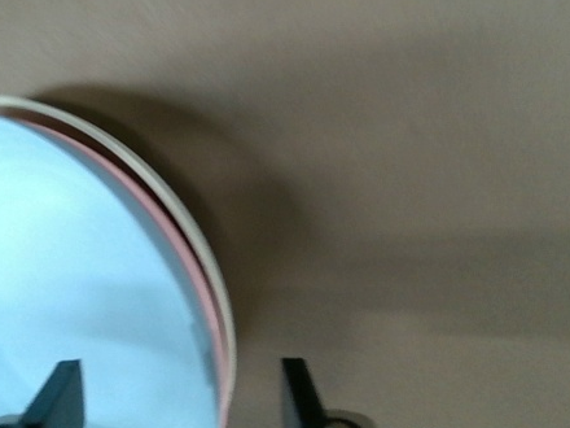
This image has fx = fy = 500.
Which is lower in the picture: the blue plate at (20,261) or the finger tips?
the finger tips
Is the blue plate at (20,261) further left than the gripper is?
yes
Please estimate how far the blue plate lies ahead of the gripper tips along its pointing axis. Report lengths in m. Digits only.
0.077
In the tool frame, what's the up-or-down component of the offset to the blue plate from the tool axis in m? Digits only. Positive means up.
0.021
